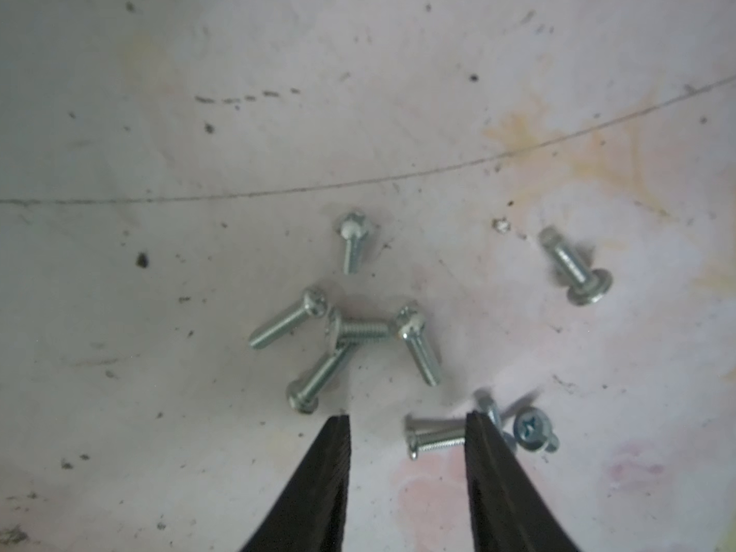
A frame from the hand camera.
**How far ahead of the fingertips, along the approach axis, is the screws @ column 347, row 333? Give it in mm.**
~7 millimetres

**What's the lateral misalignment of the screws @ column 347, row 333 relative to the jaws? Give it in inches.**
Left 0.6 inches

